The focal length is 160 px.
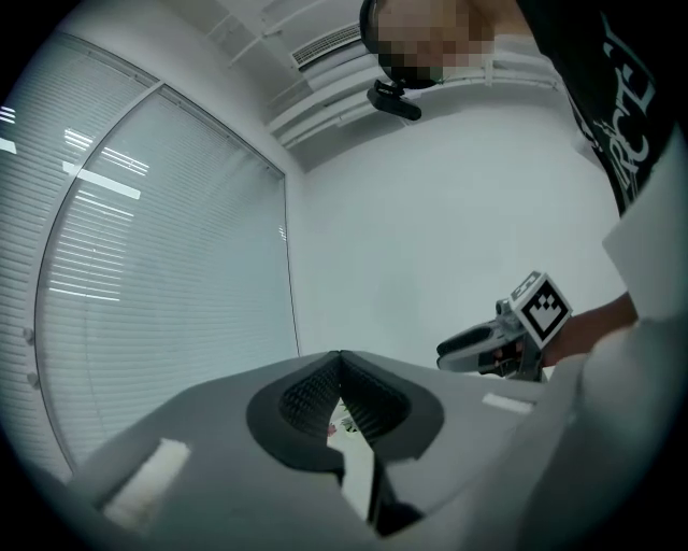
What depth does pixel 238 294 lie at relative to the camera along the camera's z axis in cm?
66.0

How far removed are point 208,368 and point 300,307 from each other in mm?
631

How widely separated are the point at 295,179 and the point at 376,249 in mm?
1026

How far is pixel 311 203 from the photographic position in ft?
4.675

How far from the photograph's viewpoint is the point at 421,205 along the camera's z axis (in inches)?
40.05

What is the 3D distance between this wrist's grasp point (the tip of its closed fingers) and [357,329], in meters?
0.992

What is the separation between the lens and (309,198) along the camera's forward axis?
145.3 cm

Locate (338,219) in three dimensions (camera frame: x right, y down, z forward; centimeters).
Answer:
(-3.5, -43.7, 126.8)

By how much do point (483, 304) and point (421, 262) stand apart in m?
0.453

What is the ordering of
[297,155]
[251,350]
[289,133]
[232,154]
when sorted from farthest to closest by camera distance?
[297,155] → [289,133] → [232,154] → [251,350]

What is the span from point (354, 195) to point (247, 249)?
0.918m

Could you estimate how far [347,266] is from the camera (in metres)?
1.156

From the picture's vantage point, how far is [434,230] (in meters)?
0.956

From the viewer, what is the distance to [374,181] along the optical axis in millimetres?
1201

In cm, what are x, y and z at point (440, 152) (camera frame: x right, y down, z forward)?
(79.6, -98.5, 101.9)

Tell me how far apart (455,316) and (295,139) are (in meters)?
1.943

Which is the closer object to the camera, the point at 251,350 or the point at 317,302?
the point at 251,350

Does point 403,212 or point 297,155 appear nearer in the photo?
point 403,212

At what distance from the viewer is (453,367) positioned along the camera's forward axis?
0.184 meters

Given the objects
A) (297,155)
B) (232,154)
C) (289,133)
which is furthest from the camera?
(297,155)

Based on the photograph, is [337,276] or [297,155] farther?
[297,155]

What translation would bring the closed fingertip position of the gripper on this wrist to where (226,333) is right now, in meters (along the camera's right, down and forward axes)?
(-0.482, 0.192, 0.448)

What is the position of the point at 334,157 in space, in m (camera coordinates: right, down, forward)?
(-0.076, -1.172, 1.439)

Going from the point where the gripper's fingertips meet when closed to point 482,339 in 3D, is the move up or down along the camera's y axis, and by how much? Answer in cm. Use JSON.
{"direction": "down", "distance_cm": 5.4}

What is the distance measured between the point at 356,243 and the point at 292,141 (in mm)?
1204

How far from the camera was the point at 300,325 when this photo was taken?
3.178 feet

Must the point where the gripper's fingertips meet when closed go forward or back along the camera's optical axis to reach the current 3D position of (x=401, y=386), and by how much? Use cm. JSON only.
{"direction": "back", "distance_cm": 5.5}
